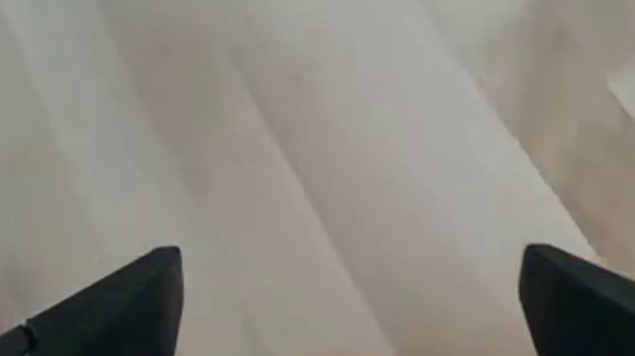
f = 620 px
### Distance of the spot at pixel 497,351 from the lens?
approximately 0.251 meters

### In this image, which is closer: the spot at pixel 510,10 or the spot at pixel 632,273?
the spot at pixel 632,273

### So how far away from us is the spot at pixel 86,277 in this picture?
approximately 0.276 meters

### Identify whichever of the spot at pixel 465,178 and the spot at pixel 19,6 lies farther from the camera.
the spot at pixel 19,6

